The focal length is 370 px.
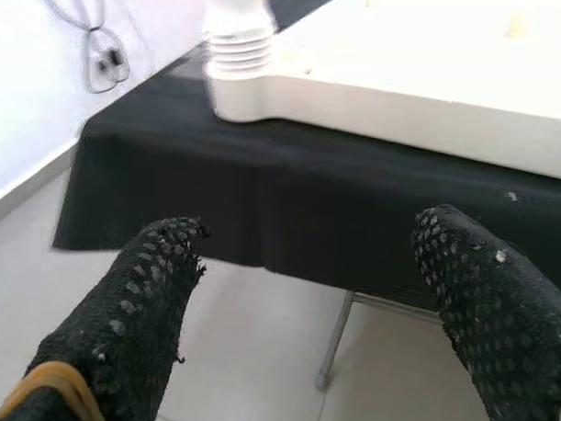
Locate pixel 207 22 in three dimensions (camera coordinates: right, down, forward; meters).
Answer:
(-0.046, -0.119, 0.230)

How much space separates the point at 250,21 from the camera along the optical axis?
0.232m

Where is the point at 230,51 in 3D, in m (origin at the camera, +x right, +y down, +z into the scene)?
(-0.032, -0.102, 0.234)

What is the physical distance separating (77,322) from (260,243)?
0.646ft

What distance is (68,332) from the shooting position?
0.060 m

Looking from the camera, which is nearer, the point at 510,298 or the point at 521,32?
the point at 510,298

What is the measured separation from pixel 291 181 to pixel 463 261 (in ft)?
0.502

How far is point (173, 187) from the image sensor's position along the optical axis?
263 millimetres

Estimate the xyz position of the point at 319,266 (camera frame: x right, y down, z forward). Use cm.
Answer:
(2.6, 3.6, 24.6)

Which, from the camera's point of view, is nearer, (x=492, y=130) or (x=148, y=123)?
(x=492, y=130)

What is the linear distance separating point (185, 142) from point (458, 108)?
17.3 cm

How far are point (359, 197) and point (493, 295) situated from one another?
147 millimetres

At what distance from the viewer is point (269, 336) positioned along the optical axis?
3.043ft

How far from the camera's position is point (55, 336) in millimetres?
61

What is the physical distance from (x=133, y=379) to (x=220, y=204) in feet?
0.635

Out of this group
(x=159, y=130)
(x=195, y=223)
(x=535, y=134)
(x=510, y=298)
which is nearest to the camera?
(x=510, y=298)

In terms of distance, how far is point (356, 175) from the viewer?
21.8cm

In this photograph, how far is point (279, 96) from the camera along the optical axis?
24.6cm

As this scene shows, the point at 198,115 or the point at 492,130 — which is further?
the point at 198,115

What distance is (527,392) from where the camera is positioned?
62 millimetres

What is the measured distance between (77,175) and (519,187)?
30.6 centimetres

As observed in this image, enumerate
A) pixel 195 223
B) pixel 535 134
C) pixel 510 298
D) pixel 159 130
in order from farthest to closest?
pixel 159 130 → pixel 535 134 → pixel 195 223 → pixel 510 298

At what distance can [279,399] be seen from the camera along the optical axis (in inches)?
32.21
